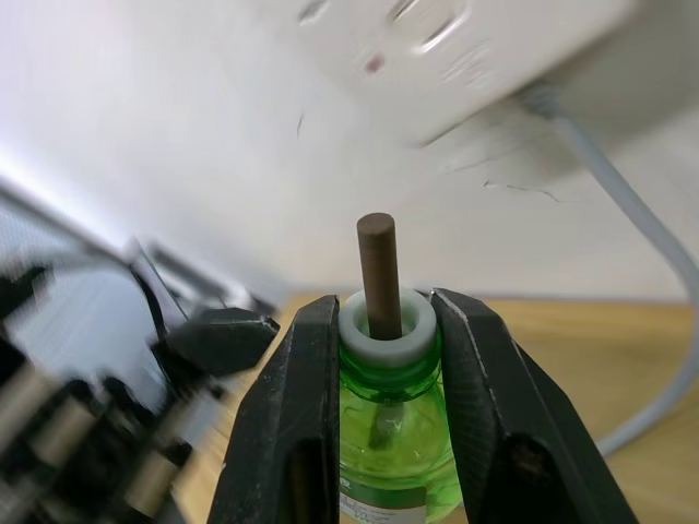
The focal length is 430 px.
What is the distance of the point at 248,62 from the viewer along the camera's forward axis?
0.892ft

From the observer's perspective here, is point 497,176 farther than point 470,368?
Yes

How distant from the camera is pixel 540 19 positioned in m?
0.11

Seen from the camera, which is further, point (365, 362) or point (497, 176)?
point (497, 176)

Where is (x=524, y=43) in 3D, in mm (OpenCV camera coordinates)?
(50, -64, 121)

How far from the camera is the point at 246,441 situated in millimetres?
61

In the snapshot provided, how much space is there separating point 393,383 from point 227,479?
3.6cm

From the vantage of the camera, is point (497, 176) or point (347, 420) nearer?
point (347, 420)

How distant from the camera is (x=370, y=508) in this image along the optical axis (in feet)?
0.33

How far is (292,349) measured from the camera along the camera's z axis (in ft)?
0.25

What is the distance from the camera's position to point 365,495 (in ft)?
0.32

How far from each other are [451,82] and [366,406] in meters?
0.11

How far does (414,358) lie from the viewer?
8.2cm

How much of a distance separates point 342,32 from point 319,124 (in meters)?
0.15

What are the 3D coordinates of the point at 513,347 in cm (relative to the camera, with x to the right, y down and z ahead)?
(2.9, 1.5, 7.5)

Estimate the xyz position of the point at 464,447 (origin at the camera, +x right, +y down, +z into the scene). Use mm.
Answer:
(19, 30, 71)

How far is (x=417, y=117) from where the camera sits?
160 millimetres

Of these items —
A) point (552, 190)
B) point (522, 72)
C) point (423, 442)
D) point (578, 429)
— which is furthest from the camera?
point (552, 190)

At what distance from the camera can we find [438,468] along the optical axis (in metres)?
0.09

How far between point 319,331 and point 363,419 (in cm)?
2.5

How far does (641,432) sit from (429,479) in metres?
0.22

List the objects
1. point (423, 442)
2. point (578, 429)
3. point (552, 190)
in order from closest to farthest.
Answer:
point (578, 429), point (423, 442), point (552, 190)
